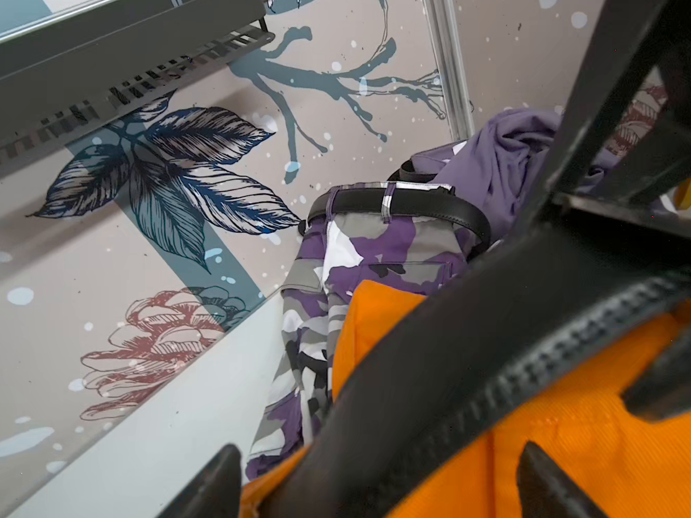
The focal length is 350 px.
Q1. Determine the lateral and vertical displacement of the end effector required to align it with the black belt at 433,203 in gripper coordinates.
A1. right by 7.0 cm, down by 5.3 cm

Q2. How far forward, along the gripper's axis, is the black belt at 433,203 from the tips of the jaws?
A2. 35.9 cm

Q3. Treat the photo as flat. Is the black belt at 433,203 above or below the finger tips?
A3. above

